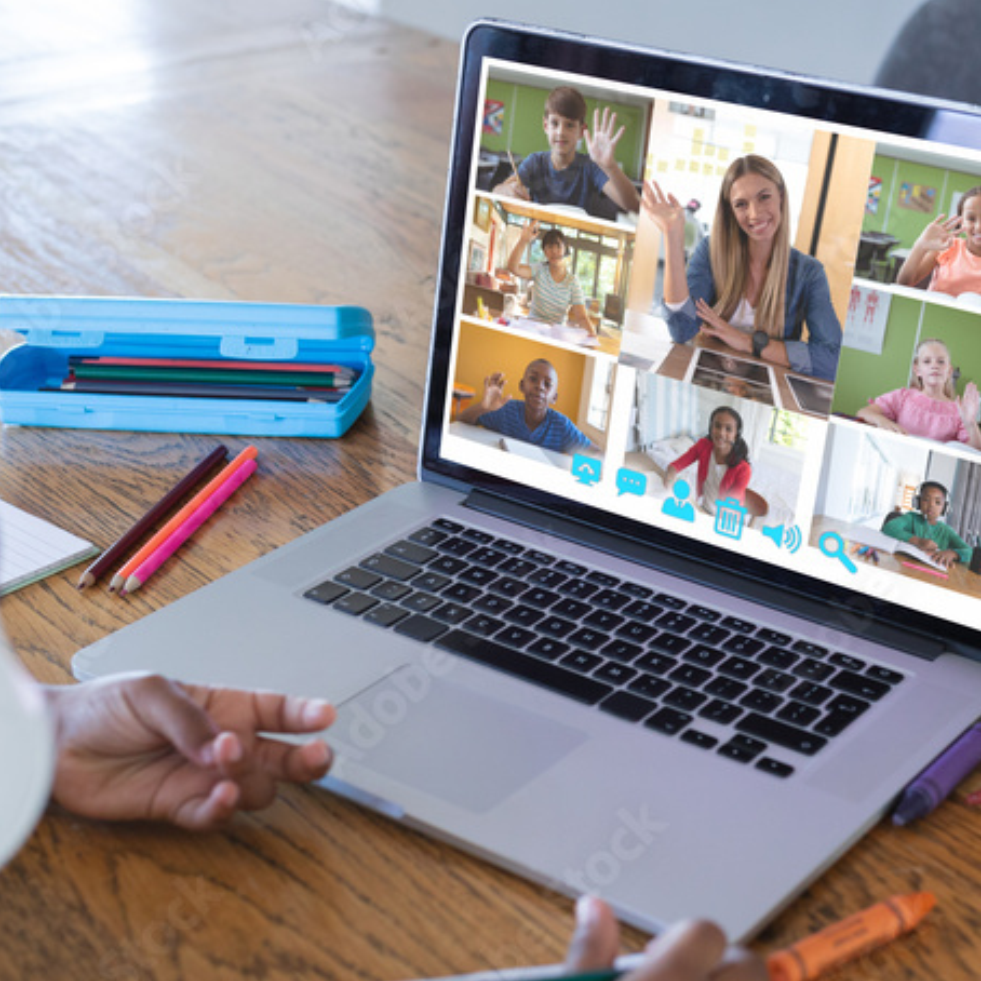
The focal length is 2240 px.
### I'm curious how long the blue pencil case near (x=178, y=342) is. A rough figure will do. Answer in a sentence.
At its longest, the blue pencil case near (x=178, y=342) measures roughly 197 mm.

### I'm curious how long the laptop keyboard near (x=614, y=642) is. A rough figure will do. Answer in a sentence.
At its longest, the laptop keyboard near (x=614, y=642) measures roughly 237 mm.

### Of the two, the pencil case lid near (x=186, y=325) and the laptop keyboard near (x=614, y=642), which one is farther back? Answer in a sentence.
Of the pencil case lid near (x=186, y=325) and the laptop keyboard near (x=614, y=642), the one with the larger depth is the pencil case lid.

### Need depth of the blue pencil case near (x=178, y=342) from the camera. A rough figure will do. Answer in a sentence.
From the lens, the blue pencil case near (x=178, y=342) is about 1190 mm away.

